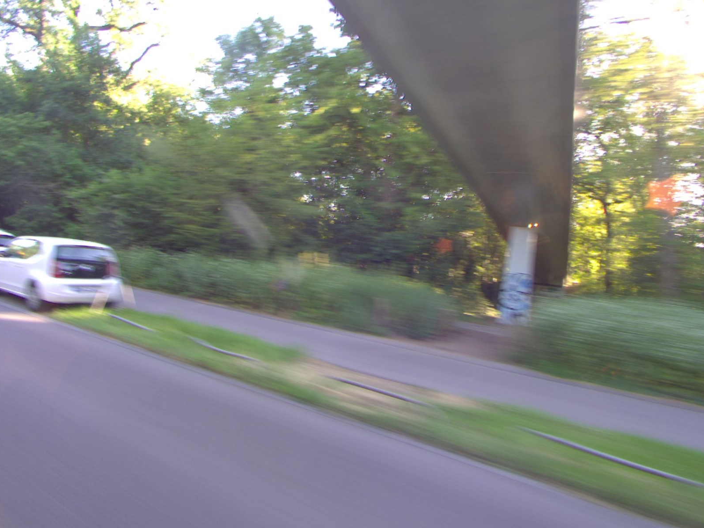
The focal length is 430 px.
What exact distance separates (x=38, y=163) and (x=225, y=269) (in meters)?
11.4

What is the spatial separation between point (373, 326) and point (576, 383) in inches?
173

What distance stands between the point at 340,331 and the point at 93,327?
503 centimetres

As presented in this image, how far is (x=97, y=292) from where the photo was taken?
9135 millimetres

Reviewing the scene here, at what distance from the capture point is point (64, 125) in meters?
24.1

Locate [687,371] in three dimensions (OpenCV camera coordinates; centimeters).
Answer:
(555, 172, 726)

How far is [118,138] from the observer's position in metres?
22.1

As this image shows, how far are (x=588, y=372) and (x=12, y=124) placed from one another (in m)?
20.8

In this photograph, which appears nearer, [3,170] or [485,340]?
[485,340]

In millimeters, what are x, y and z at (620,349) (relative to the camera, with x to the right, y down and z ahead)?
(4802, 1470, 7837)

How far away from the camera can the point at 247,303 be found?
12.0 metres

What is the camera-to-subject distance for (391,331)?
10.6m

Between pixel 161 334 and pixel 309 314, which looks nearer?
pixel 161 334

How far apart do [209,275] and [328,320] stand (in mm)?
4182

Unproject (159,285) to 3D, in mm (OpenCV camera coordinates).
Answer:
(-6154, 654, 13701)

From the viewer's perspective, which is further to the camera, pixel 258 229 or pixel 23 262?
pixel 258 229

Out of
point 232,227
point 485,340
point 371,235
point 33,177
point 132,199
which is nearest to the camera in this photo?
point 485,340

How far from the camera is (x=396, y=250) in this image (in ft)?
68.7

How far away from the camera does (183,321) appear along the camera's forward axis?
8884 mm

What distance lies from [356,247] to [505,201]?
8168mm

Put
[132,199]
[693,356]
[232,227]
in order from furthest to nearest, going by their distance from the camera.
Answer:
[132,199] → [232,227] → [693,356]

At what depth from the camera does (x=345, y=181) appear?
71.7 feet

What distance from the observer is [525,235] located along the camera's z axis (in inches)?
774
